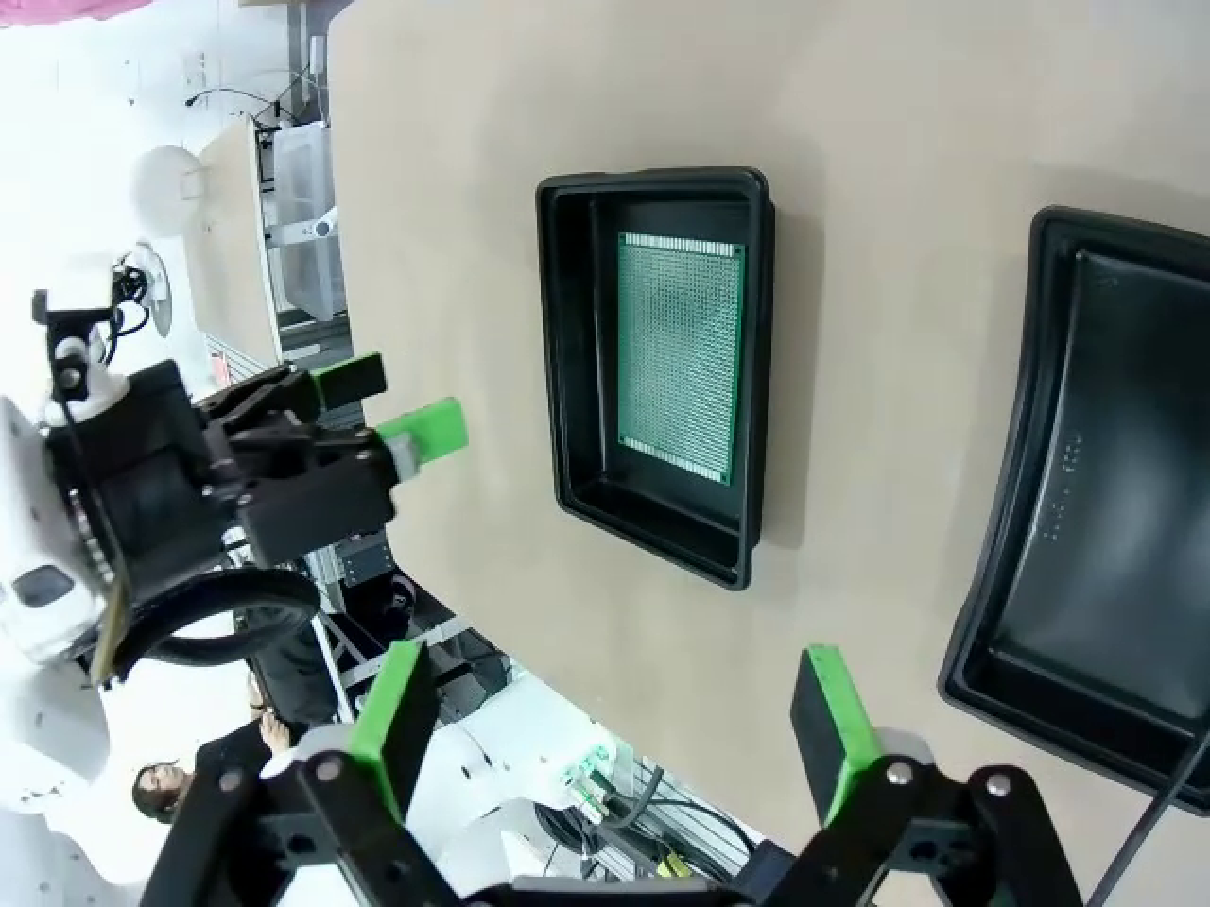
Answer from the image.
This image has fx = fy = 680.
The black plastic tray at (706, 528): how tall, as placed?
2.9 centimeters
